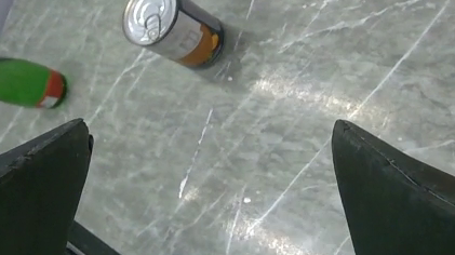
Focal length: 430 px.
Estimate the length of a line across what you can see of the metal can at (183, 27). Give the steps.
Real span ≈ 12.2 cm
Edges: (128, 4), (223, 45)
Apparent span = √((223 - 128)² + (45 - 4)²) = 103 px
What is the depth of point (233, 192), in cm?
47.5
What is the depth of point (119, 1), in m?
0.645
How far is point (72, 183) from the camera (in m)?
0.133
